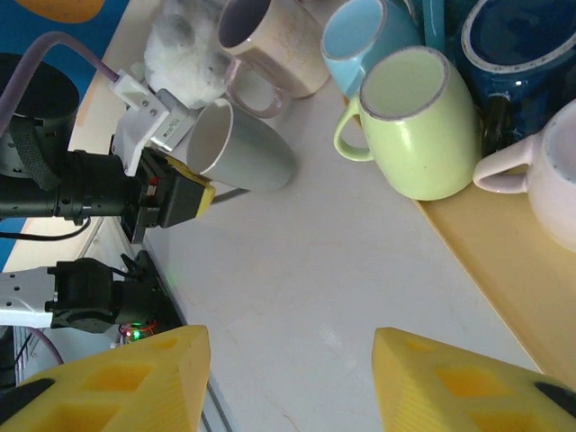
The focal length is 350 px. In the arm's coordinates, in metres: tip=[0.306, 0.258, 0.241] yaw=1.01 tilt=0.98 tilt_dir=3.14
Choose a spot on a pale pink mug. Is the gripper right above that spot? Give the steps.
Pale pink mug: at (540, 180)
Spot straight below the gripper: (478, 334)
Offset right in the image ~ 0.060 m
Offset up in the image ~ 0.078 m
Image right, in the arm's axes = (cos(yaw), sin(yaw)) = (cos(1.01), sin(1.01)) = (0.532, 0.847)
Image up, in the arm's axes = (-sin(yaw), cos(yaw)) = (-0.847, 0.532)
Move = offset right * image right + offset up * image up = 0.060 * (0.532, 0.847) + 0.078 * (-0.847, 0.532) = (-0.034, 0.092) m
Goal = tip + move = (0.306, 0.258) + (-0.034, 0.092) = (0.272, 0.350) m
Distance to move = sqrt((-0.034)**2 + 0.092**2) = 0.098 m
Lined up (within 0.02 m)? 0.098 >= 0.02, so no
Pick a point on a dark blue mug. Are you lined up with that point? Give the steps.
Dark blue mug: at (517, 54)
Spot straight below the gripper: (478, 334)
Offset right in the image ~ 0.063 m
Offset up in the image ~ 0.160 m
Image right, in the arm's axes = (cos(yaw), sin(yaw)) = (cos(1.01), sin(1.01)) = (0.532, 0.847)
Image up, in the arm's axes = (-sin(yaw), cos(yaw)) = (-0.847, 0.532)
Move = offset right * image right + offset up * image up = 0.063 * (0.532, 0.847) + 0.160 * (-0.847, 0.532) = (-0.102, 0.138) m
Goal = tip + move = (0.306, 0.258) + (-0.102, 0.138) = (0.204, 0.396) m
Distance to move = sqrt((-0.102)**2 + 0.138**2) = 0.172 m
Lined up (within 0.02 m)? 0.172 >= 0.02, so no
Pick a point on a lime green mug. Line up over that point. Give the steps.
Lime green mug: at (409, 126)
Spot straight below the gripper: (478, 334)
Offset right in the image ~ 0.001 m
Offset up in the image ~ 0.125 m
Image right, in the arm's axes = (cos(yaw), sin(yaw)) = (cos(1.01), sin(1.01)) = (0.532, 0.847)
Image up, in the arm's axes = (-sin(yaw), cos(yaw)) = (-0.847, 0.532)
Move = offset right * image right + offset up * image up = 0.001 * (0.532, 0.847) + 0.125 * (-0.847, 0.532) = (-0.105, 0.067) m
Goal = tip + move = (0.306, 0.258) + (-0.105, 0.067) = (0.201, 0.325) m
Distance to move = sqrt((-0.105)**2 + 0.067**2) = 0.125 m
Lined up before moving (within 0.02 m)? 0.125 >= 0.02, so no
